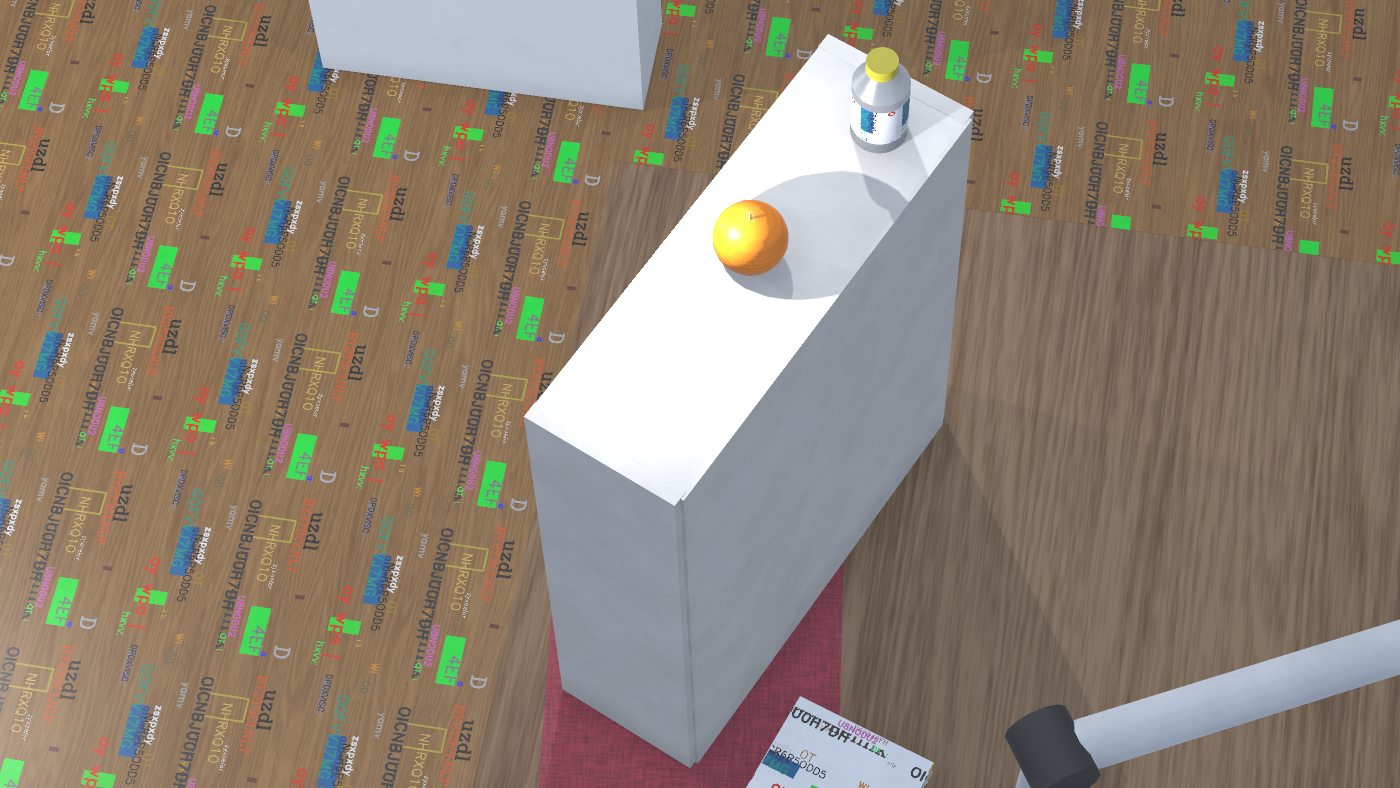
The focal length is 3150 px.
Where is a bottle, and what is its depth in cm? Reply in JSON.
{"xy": [880, 102], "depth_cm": 287.2}
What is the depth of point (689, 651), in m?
3.044
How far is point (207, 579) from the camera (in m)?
4.281
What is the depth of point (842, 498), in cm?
325.2
